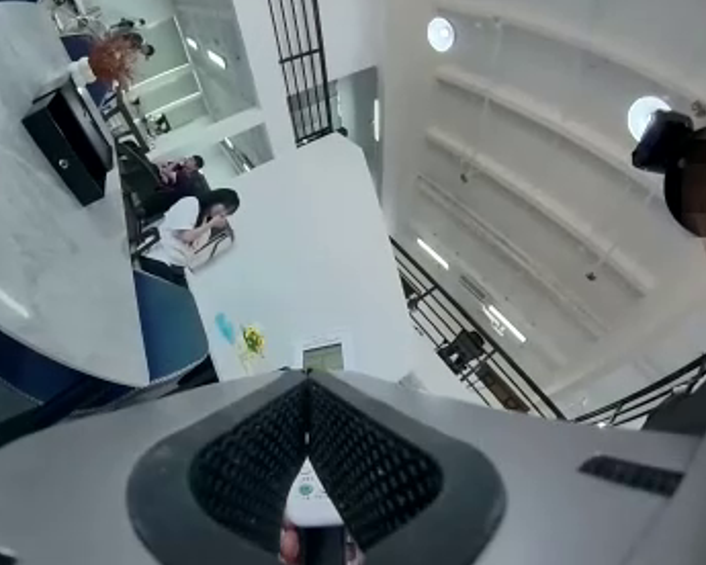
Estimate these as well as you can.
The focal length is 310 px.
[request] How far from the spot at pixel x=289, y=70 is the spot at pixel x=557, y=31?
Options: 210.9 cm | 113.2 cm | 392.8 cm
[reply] 392.8 cm
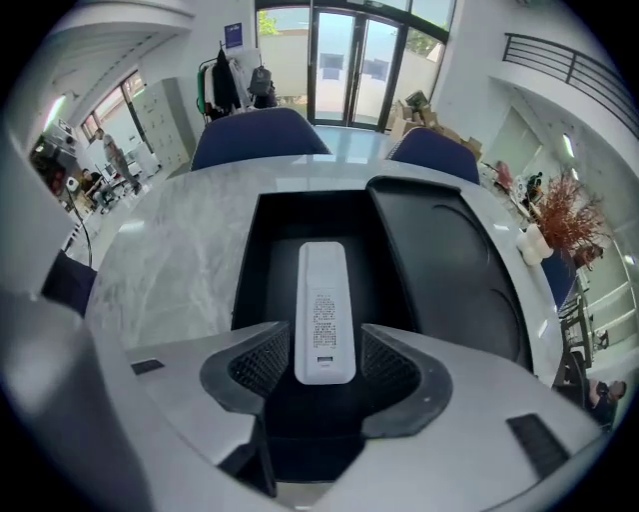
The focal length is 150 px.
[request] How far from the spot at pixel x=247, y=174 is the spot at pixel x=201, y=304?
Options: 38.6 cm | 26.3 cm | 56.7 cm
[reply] 26.3 cm
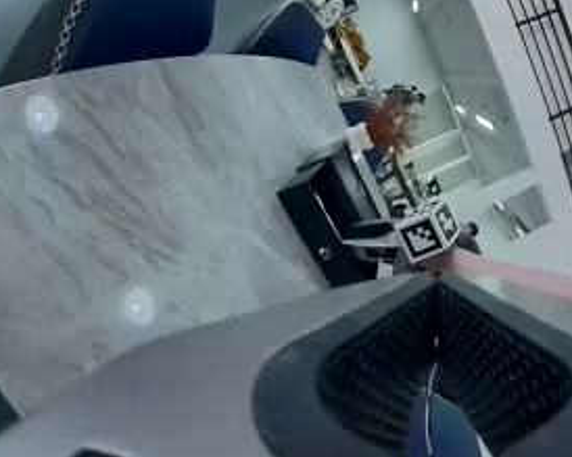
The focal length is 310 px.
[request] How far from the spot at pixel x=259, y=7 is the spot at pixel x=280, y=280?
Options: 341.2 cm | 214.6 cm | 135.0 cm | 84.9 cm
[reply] 341.2 cm
